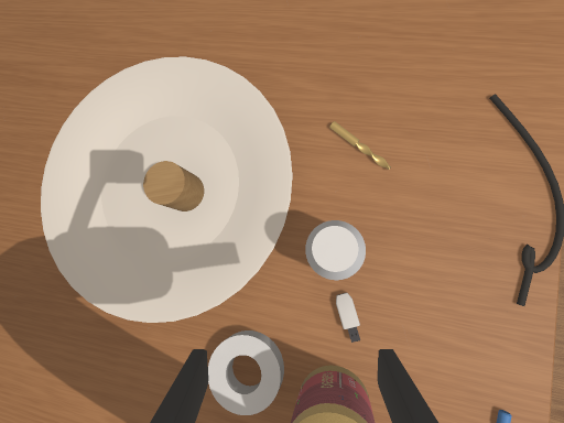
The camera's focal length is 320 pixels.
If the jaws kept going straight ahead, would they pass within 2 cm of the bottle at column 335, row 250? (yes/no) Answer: no
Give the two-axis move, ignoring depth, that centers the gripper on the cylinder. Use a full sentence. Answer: To face the cylinder head-on, the hand should translate 10.4 cm left and 4.7 cm up.
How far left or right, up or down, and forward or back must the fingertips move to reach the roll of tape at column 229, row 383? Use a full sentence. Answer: In gripper coordinates, the offset from the fingertips to the roll of tape is 5.3 cm left, 12.2 cm down and 14.1 cm forward.
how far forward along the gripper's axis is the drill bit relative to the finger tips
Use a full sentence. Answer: Along the gripper's pointing direction, the drill bit lies ahead of the fingertips by 20.4 cm.
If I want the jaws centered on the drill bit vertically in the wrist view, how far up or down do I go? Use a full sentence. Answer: Looking through the wrist camera, the vertical separation between the gripper's forward line and the drill bit is 8.3 cm up.
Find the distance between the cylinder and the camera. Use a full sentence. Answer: The camera sees the cylinder at a depth of 28.5 cm.
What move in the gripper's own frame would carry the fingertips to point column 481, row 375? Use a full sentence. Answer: For the tool tip to get to point column 481, row 375, move it 15.7 cm right, 10.3 cm down and 13.2 cm forward.
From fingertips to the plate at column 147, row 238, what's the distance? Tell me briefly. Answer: Measured from the fingertips, the plate is 25.4 cm away.
